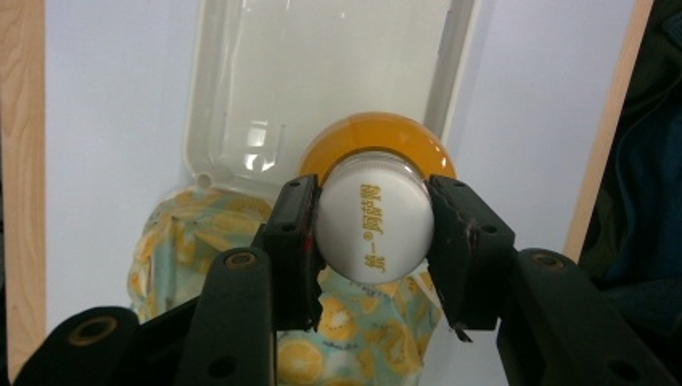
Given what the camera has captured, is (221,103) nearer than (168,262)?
No

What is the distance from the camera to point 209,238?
8.47 inches

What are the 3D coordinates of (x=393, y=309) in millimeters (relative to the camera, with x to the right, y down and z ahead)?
(35, 78, 233)

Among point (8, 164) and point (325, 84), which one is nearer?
point (325, 84)

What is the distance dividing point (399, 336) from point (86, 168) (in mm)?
333

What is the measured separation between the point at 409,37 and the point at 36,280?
473 mm

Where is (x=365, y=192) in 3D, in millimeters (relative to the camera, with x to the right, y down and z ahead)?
(6, 0, 89)

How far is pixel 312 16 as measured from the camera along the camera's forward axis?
11.37 inches

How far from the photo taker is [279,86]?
299mm

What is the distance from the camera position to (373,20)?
0.932 feet

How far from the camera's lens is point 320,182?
121 mm

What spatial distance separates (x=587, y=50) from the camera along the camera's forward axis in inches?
10.64

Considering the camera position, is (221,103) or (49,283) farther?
(49,283)

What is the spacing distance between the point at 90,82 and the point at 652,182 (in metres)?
0.538

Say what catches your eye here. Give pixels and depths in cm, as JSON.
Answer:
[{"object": "orange bottle", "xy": [375, 182], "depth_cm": 8.8}]

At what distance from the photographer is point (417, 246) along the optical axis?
0.298 ft

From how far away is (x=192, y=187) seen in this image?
12.20 inches

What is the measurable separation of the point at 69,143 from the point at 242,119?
0.182 meters
